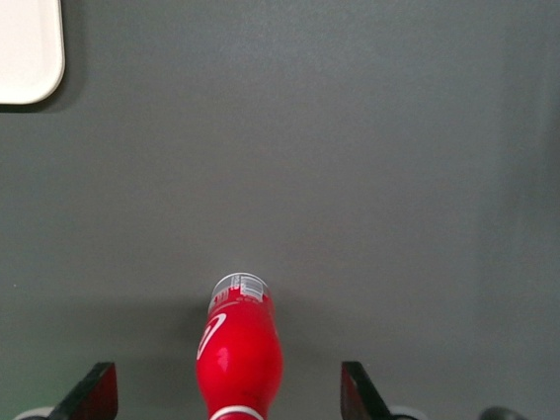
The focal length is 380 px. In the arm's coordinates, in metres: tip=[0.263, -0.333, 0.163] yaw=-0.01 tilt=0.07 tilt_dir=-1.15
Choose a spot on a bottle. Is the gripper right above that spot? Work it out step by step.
Bottle: at (238, 358)
Spot straight below the gripper: (232, 262)
Offset right in the image ≈ 0.006 m
Offset up in the image ≈ -0.014 m
Image right, in the arm's axes = (cos(yaw), sin(yaw)) = (cos(-0.01), sin(-0.01)) = (1.000, -0.010)
Image up, in the arm's axes = (-sin(yaw), cos(yaw)) = (0.010, 1.000)
Move = offset right × image right + offset up × image up = 0.006 × (1.000, -0.010) + (-0.014) × (0.010, 1.000) = (0.006, -0.014) m
New position = tip + move = (0.263, -0.333) + (0.006, -0.014) = (0.269, -0.347) m
Length of the move = √(0.006² + (-0.014)²) = 0.015 m
Lined up (within 0.02 m)? 0.015 < 0.02, so yes
